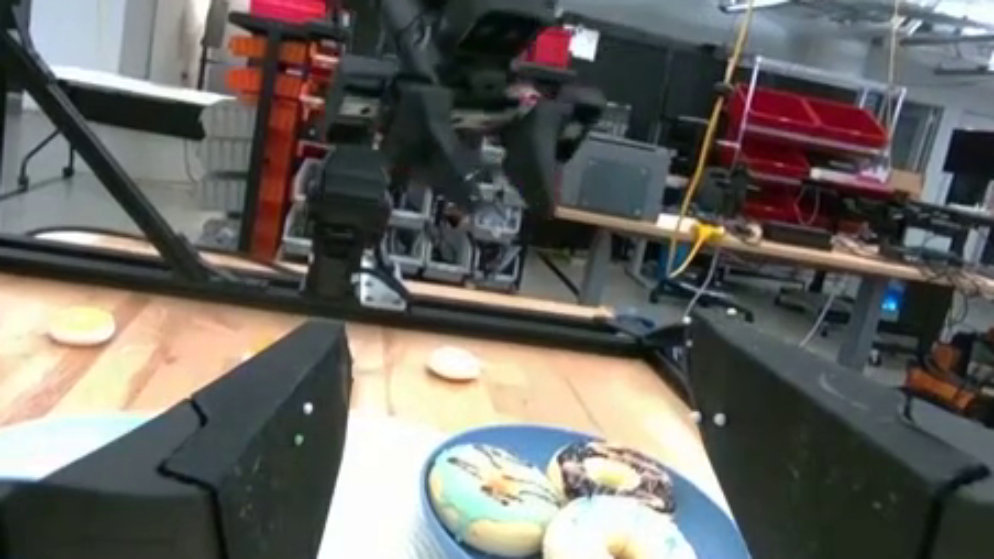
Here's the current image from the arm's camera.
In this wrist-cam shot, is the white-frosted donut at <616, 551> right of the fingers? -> Yes.
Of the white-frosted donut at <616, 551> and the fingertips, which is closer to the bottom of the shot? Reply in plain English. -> The white-frosted donut at <616, 551> is closer to the bottom edge than the fingertips.
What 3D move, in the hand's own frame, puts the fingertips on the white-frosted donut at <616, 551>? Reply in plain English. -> The fingertips will meet the white-frosted donut at <616, 551> after a gripper-frame move of 7.7 cm right, 24.3 cm down and 19.3 cm forward.
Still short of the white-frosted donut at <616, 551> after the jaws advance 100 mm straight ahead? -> Yes.
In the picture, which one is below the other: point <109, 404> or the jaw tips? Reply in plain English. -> In the picture, point <109, 404> is below the jaw tips.
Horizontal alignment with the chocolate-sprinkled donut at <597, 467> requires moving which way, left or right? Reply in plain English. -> Relative to the end effector, the chocolate-sprinkled donut at <597, 467> falls on the right.
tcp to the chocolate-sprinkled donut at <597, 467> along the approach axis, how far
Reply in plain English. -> To be level with the chocolate-sprinkled donut at <597, 467>, the gripper must still advance 28.0 cm.
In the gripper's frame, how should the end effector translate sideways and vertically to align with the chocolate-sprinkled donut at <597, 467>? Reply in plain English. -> Aligning the claw with the chocolate-sprinkled donut at <597, 467> in the gripper's own frame takes 8.5 cm right and 26.1 cm down.
